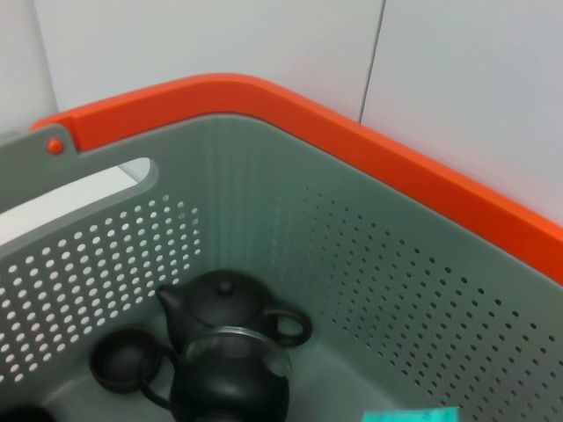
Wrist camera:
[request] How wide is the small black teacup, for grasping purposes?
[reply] About 1.9 inches.
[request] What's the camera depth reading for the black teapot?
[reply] About 14.9 inches.
